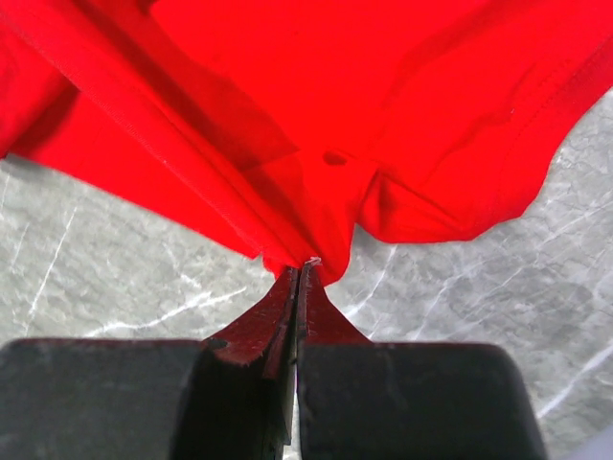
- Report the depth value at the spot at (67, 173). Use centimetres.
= 20.7
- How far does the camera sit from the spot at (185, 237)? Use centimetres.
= 21.2
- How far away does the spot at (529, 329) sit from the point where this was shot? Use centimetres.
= 20.1
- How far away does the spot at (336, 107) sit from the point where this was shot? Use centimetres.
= 17.7
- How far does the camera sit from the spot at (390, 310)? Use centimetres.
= 20.8
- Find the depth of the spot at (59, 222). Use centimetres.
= 22.1
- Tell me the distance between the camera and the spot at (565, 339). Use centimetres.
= 20.0
